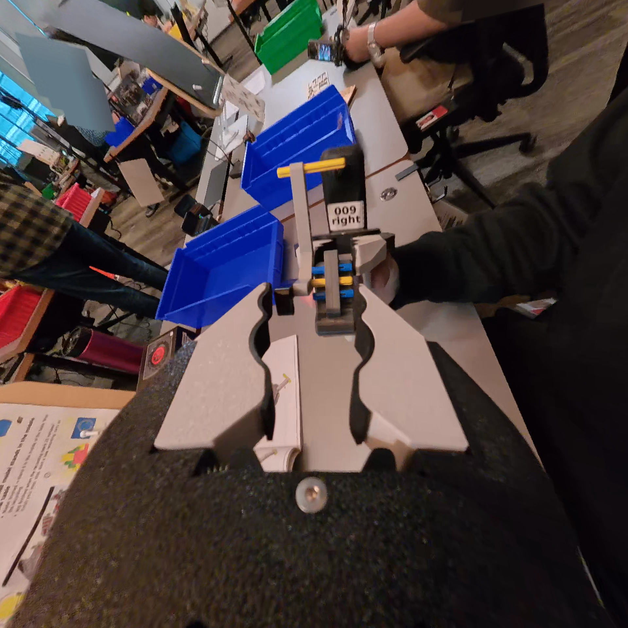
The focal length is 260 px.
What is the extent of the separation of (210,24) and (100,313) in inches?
201.84

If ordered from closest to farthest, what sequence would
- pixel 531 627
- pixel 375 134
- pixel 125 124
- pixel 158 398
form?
pixel 531 627 → pixel 158 398 → pixel 375 134 → pixel 125 124

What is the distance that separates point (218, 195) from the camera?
96.1 cm

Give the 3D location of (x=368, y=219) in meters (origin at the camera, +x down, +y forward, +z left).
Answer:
(-0.194, 0.540, -0.112)

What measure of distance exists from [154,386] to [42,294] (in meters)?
1.930

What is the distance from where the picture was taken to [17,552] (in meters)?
0.332

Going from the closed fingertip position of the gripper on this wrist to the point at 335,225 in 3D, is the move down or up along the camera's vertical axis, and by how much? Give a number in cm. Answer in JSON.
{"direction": "up", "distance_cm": 8.8}

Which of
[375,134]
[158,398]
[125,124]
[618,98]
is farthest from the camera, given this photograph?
[125,124]

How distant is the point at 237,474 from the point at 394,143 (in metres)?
0.722

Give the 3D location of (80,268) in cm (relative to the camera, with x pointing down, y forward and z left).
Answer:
(-23.2, 133.9, 118.8)

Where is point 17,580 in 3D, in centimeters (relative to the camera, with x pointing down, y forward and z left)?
(32.5, 32.1, 36.2)

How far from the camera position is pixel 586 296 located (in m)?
0.265

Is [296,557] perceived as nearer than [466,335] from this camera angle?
Yes

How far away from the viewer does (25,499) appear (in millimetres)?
354

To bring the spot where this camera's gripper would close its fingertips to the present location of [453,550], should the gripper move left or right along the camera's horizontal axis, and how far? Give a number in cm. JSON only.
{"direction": "right", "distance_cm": 2.3}

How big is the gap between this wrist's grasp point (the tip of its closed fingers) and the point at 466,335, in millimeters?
299

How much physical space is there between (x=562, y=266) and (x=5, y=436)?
76.3 cm

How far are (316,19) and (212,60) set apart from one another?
14.443ft

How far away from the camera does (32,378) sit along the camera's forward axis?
259.9cm

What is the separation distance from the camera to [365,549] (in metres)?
0.043

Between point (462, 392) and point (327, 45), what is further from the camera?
point (327, 45)

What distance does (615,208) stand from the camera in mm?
239

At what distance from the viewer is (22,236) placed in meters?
1.163

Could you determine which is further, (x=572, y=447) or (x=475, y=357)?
(x=475, y=357)

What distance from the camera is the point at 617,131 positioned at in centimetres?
24.3

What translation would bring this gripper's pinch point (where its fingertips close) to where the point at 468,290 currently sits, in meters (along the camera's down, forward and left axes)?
(-0.016, 0.192, -0.202)
